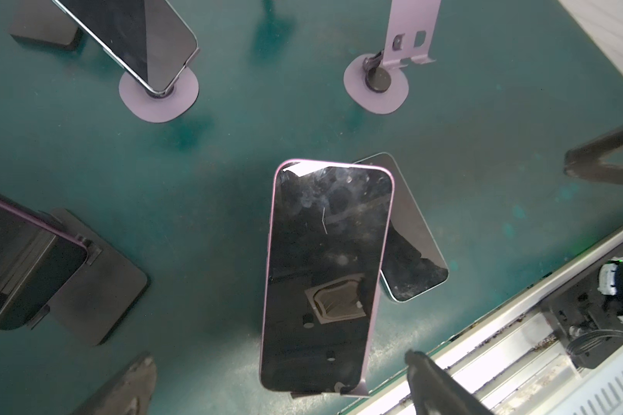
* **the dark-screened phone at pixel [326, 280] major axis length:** 14.4 cm.
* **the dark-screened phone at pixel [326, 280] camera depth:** 16.0 cm.
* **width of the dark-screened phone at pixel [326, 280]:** 7.0 cm.
